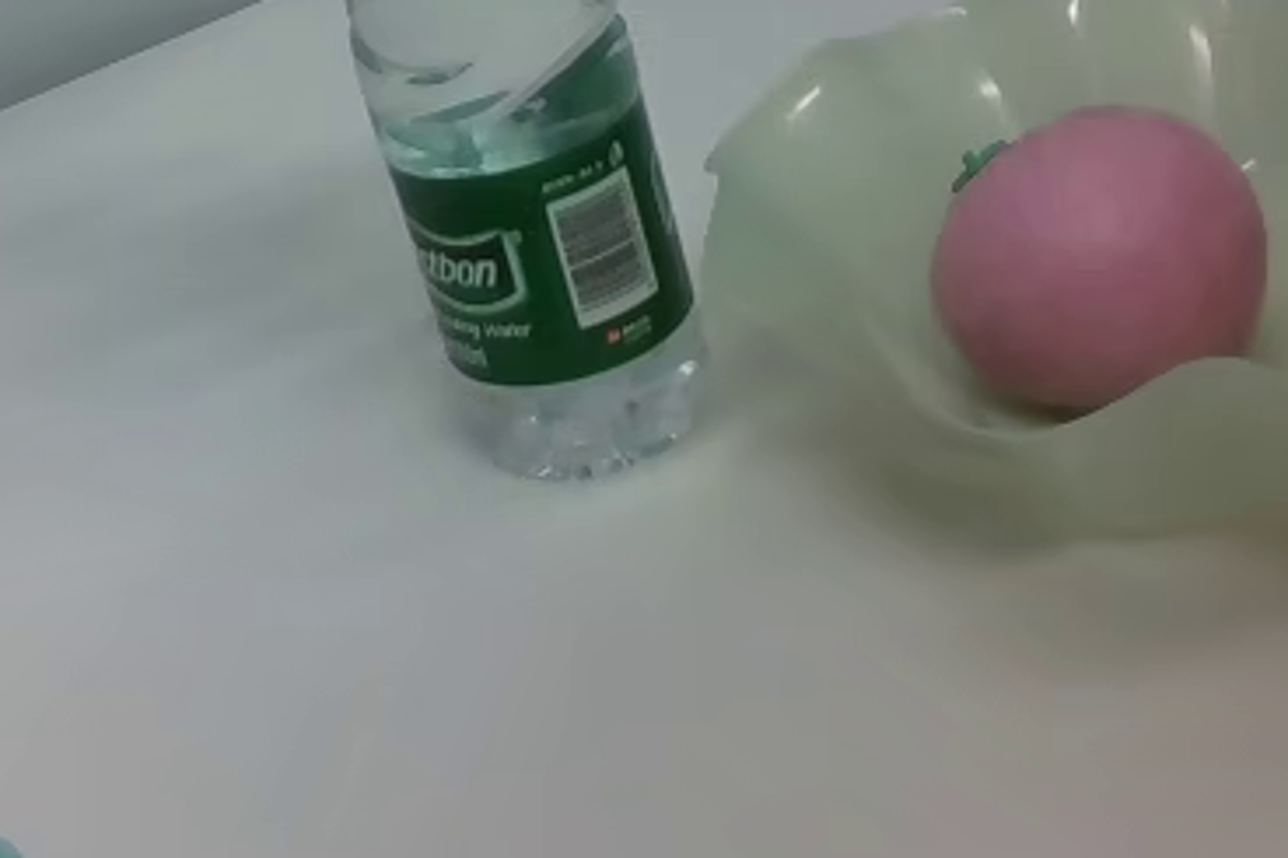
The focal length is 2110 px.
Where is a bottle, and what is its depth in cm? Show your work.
Pixel: (488, 26)
Opposite edges: (374, 117), (630, 46)
Size in the image = √((630 - 374)² + (117 - 46)²) = 266 px
Real size ≈ 5.8 cm
Distance from the camera = focal length × real size / size in the image = 2110 × 5.8 / 266 = 46.0 cm
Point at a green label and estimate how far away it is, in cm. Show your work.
Pixel: (558, 271)
Opposite edges: (430, 293), (672, 224)
Size in the image = √((672 - 430)² + (293 - 224)²) = 252 px
Real size ≈ 5.6 cm
Distance from the camera = focal length × real size / size in the image = 2110 × 5.6 / 252 = 46.9 cm
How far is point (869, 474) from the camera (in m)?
0.454
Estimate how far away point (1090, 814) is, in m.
0.351
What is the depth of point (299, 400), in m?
0.553
